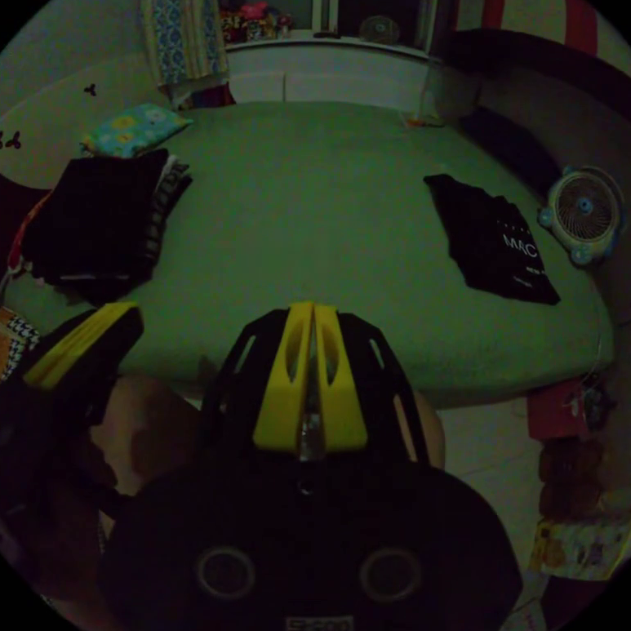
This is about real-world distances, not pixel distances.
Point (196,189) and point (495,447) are 2102 mm apart.
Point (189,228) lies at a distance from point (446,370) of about 875 mm.
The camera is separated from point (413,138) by 1135 mm.
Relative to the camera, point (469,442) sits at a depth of 1059 mm.
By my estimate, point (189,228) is 672 mm from the camera.
